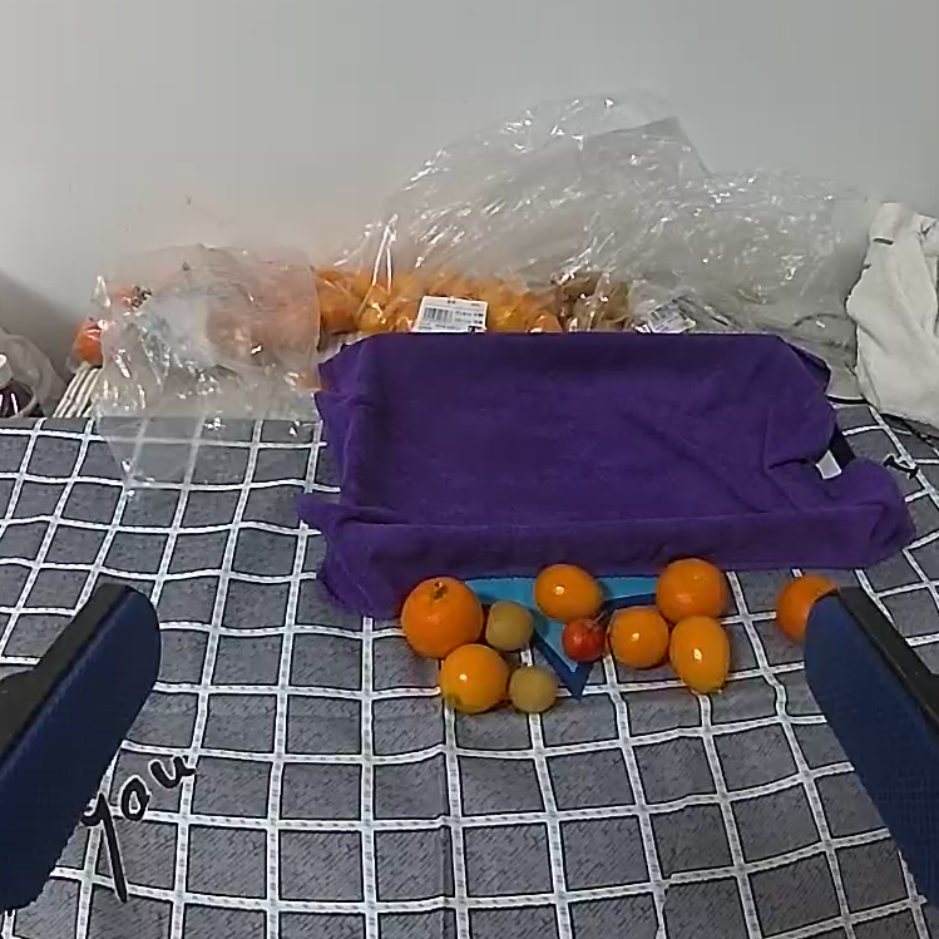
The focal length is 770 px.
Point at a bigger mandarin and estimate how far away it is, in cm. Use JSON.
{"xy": [441, 614], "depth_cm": 37.0}
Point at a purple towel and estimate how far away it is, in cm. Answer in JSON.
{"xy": [586, 443], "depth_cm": 53.0}
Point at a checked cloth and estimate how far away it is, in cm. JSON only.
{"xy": [372, 856], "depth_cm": 28.4}
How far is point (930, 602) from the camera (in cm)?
39.9
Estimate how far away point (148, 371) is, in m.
0.524
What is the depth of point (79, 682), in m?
0.082
